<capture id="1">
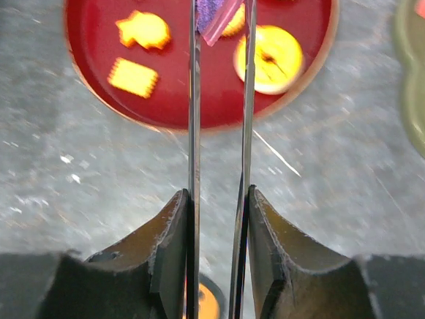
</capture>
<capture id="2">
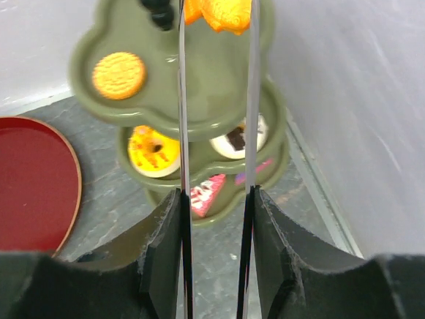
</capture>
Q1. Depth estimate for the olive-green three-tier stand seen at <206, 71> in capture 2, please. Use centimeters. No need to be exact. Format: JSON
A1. {"value_cm": 29}

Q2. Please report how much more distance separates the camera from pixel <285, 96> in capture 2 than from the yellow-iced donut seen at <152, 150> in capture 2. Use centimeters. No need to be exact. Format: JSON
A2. {"value_cm": 21}

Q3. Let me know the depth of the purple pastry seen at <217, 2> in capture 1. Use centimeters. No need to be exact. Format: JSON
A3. {"value_cm": 15}

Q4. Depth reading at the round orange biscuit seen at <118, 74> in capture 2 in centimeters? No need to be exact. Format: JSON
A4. {"value_cm": 29}

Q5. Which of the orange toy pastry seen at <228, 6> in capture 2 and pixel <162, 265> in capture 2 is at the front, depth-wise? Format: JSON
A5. {"value": "pixel <162, 265> in capture 2"}

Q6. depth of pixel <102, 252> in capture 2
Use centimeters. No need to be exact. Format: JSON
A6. {"value_cm": 8}

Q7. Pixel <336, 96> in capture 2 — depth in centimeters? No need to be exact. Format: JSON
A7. {"value_cm": 41}

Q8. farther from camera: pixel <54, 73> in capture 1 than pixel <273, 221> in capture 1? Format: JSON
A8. {"value": true}

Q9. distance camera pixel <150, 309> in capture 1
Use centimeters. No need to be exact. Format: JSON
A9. {"value_cm": 6}

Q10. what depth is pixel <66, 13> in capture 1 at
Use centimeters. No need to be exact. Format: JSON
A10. {"value_cm": 36}

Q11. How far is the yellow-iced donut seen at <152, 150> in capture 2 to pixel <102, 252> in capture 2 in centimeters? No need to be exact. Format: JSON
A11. {"value_cm": 30}

